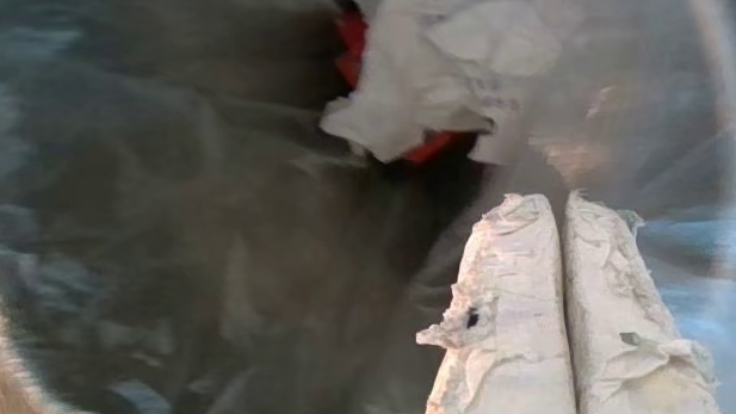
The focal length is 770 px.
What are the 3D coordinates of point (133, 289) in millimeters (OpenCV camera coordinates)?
(-61, 22, 213)

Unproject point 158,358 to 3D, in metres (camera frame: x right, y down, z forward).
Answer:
(-0.054, 0.040, 0.210)

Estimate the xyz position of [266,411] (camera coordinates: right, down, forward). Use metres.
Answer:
(-0.028, 0.058, 0.220)

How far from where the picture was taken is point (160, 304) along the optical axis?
0.714 feet

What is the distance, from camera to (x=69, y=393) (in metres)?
0.189

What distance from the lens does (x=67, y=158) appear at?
20.8 centimetres

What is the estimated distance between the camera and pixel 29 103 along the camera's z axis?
0.200m

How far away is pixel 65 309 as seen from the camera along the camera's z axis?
19.7cm

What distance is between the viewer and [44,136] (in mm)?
202

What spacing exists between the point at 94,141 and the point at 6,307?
0.050 meters

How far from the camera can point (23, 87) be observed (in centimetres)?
19.8

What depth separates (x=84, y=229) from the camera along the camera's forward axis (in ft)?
0.680

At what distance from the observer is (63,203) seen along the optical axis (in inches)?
8.03
